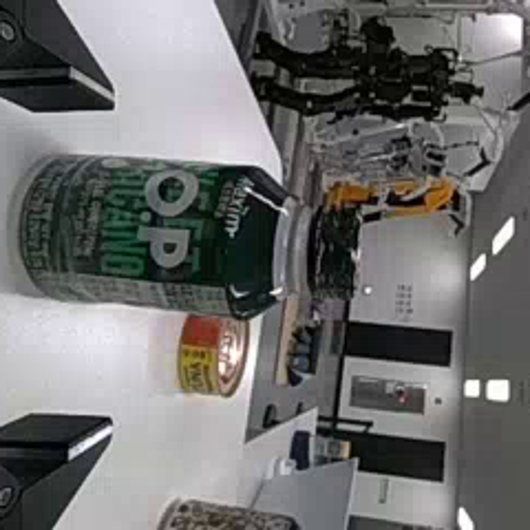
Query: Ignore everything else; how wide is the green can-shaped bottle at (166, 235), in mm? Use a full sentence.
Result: Width-wise, the green can-shaped bottle at (166, 235) comes in at 60mm.
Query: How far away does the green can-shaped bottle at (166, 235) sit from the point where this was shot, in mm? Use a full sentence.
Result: From the viewpoint of this photo, the green can-shaped bottle at (166, 235) is 180mm away.
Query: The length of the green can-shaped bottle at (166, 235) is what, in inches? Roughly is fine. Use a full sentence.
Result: The real-world length of the green can-shaped bottle at (166, 235) comes to approximately 5in.
